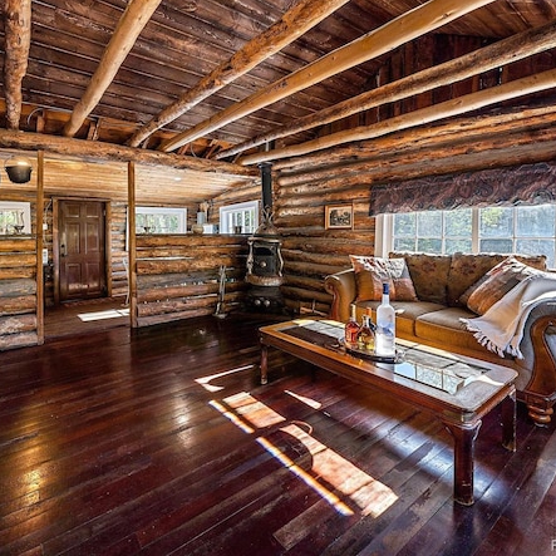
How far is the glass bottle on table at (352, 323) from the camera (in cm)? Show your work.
Endpoints: (355, 304), (349, 347)
Actual size ≈ 32.2 cm
Size in pixels = sqrt((355 - 349)^2 + (347 - 304)^2) = 43 px
Focal length ≈ 340 px
Distance = focal length * actual size / size in pixels = 340 * 32.2 / 43 = 254.6 cm
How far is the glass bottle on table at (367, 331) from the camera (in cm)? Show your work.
Endpoints: (366, 313), (366, 353)
Actual size ≈ 28.7 cm
Size in pixels = 353 - 313 = 40 px
Distance = focal length * actual size / size in pixels = 340 * 28.7 / 40 = 243.9 cm
